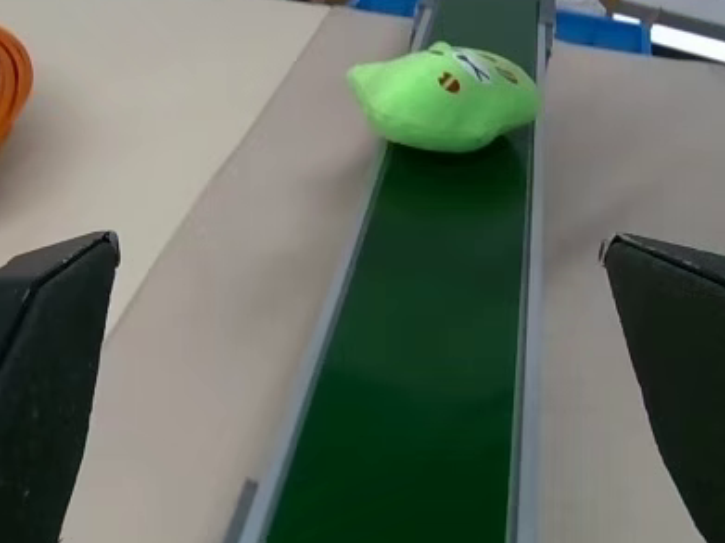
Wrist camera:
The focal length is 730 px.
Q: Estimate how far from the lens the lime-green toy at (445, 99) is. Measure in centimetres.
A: Approximately 37.4 cm.
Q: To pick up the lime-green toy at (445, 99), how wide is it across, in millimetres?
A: Best guess: 62 mm.
